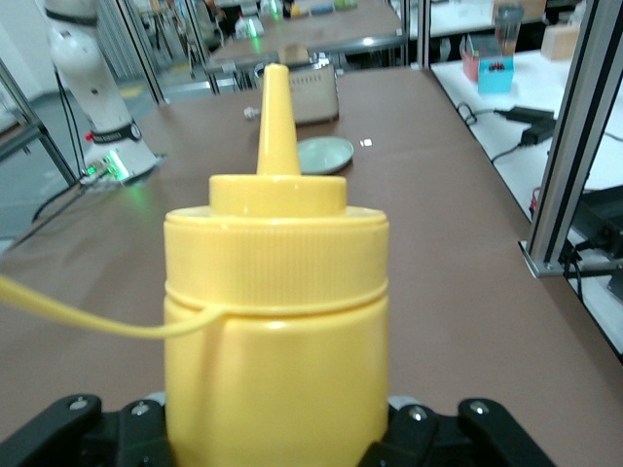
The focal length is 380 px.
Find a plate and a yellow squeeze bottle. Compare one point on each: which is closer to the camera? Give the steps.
Plate: at (325, 155), depth: about 101.7 cm
Yellow squeeze bottle: at (279, 383), depth: about 7.9 cm
Depths: 7.9 < 101.7
Closer: yellow squeeze bottle
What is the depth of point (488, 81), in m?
1.225
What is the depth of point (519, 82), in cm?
126.5
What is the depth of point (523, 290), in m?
0.585
